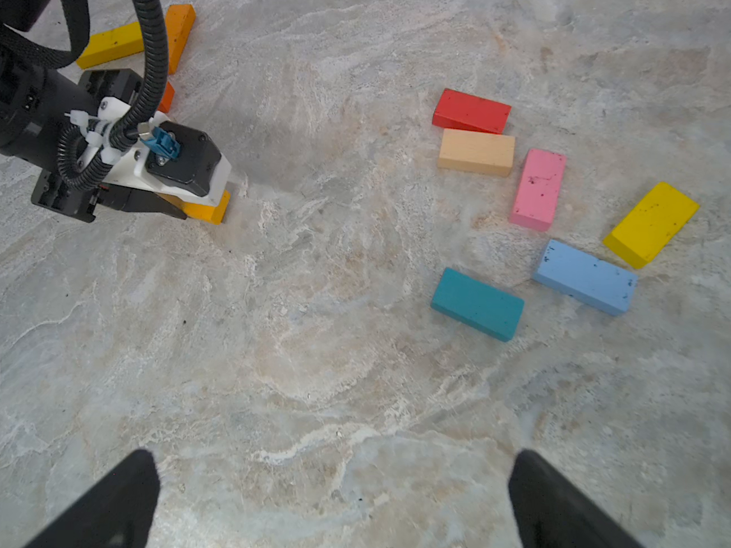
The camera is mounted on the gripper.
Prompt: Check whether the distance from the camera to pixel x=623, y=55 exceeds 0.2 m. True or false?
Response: True.

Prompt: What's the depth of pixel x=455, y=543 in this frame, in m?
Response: That's 0.253 m.

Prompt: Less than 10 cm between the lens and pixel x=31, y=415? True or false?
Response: False.

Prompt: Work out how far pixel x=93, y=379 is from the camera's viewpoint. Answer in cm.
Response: 29.9 cm from the camera.

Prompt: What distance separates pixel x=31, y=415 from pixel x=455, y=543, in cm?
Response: Roughly 33.8 cm.

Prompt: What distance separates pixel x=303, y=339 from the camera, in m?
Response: About 0.299 m.

